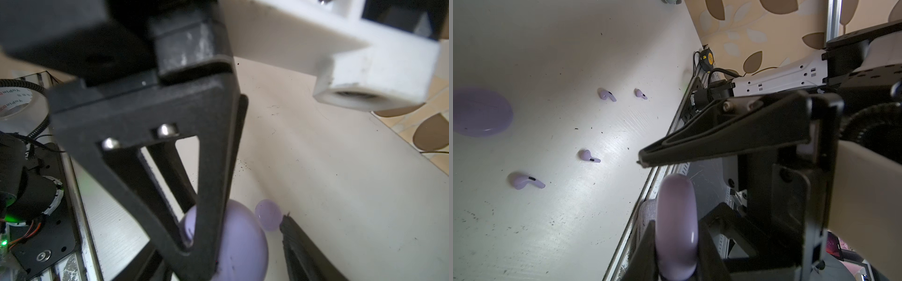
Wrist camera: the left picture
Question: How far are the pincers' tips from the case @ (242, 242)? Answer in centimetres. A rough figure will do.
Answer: The gap is 2 centimetres.

